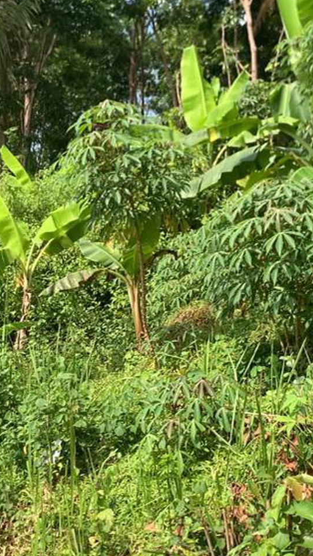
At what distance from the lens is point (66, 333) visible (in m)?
4.82

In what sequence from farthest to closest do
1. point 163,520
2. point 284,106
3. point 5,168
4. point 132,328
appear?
point 5,168 → point 284,106 → point 132,328 → point 163,520

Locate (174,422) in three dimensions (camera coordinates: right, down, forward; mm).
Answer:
(70, 558, 2536)

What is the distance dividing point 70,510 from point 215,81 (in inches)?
229

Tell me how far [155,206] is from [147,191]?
4.8 inches

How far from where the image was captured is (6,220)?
193 inches

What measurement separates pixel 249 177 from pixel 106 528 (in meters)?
3.20

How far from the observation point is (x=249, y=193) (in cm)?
335

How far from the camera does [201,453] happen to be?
268cm

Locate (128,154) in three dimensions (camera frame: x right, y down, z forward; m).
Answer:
(-0.16, -0.72, 3.78)

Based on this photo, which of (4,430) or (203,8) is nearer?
(4,430)

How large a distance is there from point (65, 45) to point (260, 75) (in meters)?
4.18

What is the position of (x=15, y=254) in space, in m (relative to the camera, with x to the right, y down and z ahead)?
(-1.04, -0.18, 4.86)

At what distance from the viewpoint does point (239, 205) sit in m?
3.25

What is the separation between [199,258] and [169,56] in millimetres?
11615

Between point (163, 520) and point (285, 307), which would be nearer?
point (163, 520)

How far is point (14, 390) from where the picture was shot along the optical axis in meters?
3.29

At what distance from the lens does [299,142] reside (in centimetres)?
483

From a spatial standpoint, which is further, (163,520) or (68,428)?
(68,428)

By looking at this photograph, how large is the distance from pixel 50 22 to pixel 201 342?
1050 centimetres

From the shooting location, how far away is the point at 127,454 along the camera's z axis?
2935 mm

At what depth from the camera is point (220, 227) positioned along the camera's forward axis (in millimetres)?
3537

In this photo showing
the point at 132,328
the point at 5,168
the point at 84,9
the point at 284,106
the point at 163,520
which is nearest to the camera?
the point at 163,520
